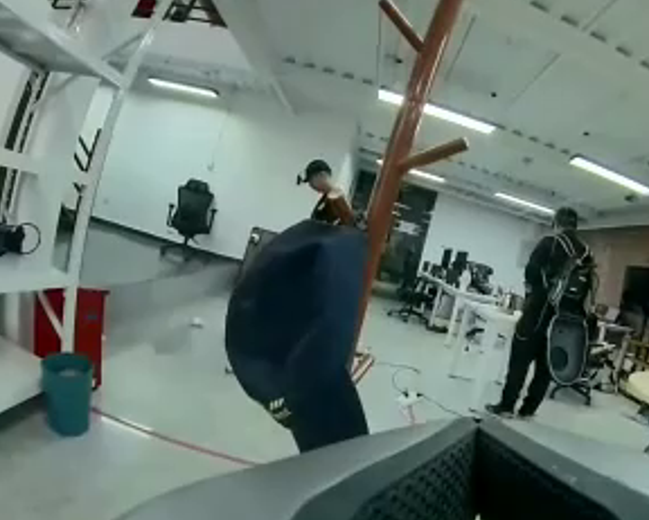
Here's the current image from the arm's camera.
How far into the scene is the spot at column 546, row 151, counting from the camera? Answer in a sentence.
I'd say 3.49 m.

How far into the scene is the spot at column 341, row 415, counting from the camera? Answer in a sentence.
I'd say 0.31 m.

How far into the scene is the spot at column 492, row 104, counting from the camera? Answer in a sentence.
I'd say 3.11 m.

